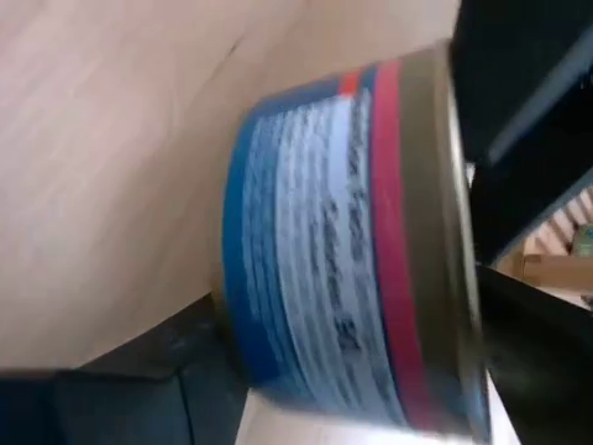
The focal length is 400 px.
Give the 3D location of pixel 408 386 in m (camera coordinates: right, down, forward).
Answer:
(0.021, 0.030, 0.073)

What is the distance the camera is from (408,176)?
69 mm

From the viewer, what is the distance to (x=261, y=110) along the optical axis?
9.4 cm

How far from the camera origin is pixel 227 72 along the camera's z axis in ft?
0.377

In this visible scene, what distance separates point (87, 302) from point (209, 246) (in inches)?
1.25

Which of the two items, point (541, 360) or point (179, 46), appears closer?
point (541, 360)

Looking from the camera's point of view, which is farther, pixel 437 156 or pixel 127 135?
pixel 127 135

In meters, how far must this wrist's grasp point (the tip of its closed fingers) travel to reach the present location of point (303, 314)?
0.037

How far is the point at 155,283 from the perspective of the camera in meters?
0.100

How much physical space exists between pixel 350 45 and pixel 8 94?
4.41 inches

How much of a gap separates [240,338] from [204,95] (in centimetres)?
6.5

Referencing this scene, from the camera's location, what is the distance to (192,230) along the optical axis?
10.7 cm

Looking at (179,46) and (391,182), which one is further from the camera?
(179,46)

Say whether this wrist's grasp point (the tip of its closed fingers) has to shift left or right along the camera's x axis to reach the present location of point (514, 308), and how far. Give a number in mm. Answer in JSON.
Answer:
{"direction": "right", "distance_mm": 27}

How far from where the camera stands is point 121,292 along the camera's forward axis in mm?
94

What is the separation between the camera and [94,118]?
0.299 ft

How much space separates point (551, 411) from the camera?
0.070 m

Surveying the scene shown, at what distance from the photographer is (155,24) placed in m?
0.101

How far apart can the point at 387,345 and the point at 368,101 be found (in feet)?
0.150

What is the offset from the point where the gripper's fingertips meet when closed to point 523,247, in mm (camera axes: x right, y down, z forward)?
(113, -4, 114)

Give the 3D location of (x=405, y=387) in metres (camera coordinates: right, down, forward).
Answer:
(0.020, 0.031, 0.074)

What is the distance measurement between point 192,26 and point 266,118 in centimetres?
3.9

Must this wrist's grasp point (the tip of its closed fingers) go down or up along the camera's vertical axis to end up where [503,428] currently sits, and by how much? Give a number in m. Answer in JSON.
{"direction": "down", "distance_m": 0.110}

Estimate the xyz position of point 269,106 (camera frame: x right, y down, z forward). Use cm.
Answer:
(-0.6, -2.7, 9.4)

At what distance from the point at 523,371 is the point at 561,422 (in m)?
0.012
